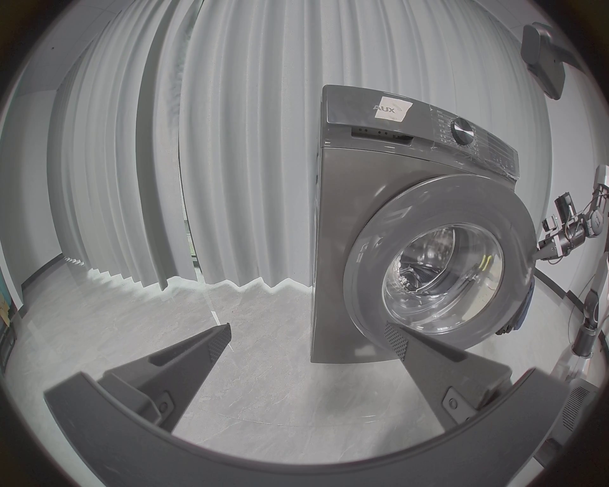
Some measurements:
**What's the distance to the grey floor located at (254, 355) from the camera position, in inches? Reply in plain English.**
Looking through the camera, the grey floor located at (254, 355) is about 23.4 in away.

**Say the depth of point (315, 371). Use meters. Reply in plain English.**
The estimated depth of point (315, 371) from the camera is 0.541 m.

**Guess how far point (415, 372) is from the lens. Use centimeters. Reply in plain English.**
Point (415, 372) has a depth from the camera of 6.0 cm.

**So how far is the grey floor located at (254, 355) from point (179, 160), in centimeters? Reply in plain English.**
The grey floor located at (254, 355) and point (179, 160) sit about 103.0 cm from each other.

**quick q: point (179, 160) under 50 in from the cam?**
yes

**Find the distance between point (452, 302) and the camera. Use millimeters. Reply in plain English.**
Point (452, 302) is at a depth of 375 mm.

